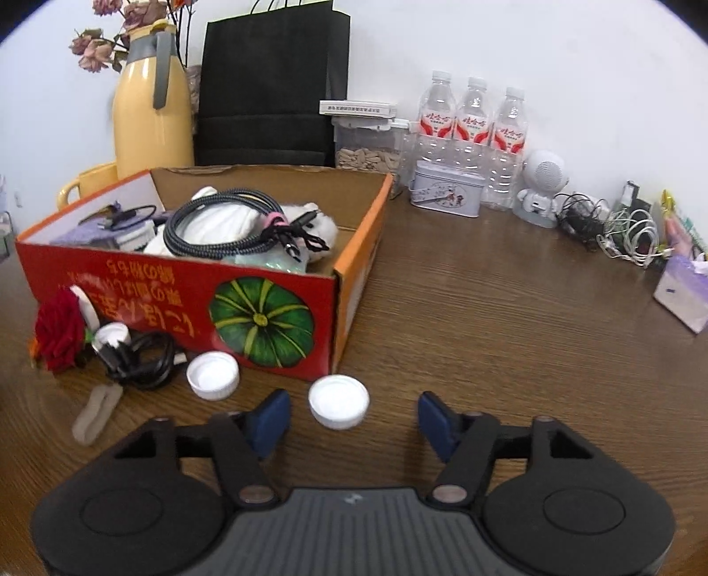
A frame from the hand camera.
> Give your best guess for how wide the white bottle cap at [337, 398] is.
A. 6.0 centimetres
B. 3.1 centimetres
B
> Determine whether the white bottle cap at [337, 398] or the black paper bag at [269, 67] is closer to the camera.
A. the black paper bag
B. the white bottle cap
B
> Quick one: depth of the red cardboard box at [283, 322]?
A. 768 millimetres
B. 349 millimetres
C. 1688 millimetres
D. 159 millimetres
D
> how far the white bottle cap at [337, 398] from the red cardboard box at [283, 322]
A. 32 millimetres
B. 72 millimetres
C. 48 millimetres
C
